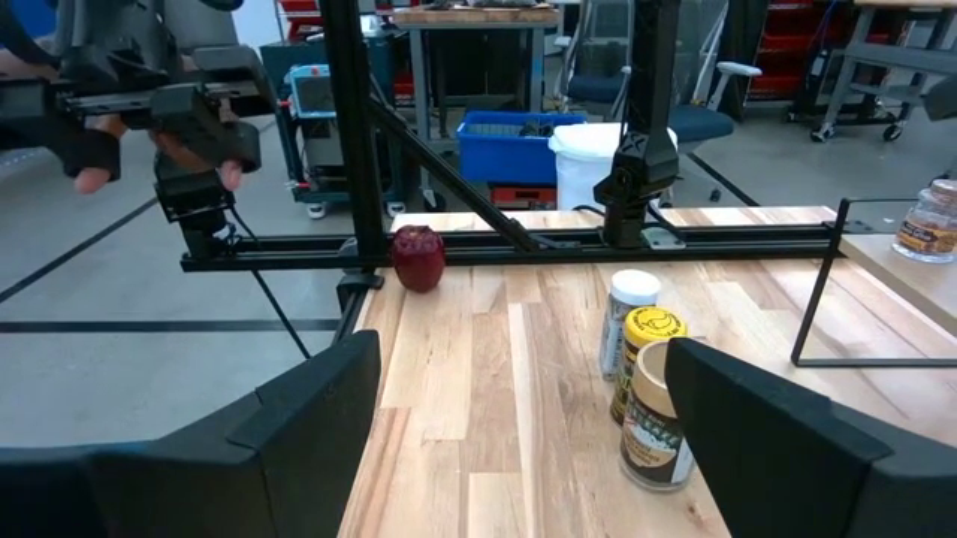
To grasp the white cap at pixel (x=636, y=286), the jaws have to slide right.
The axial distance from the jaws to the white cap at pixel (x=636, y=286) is 32.1 cm.
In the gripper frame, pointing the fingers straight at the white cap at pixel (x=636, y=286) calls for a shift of 13.2 cm to the right and 11.4 cm down.
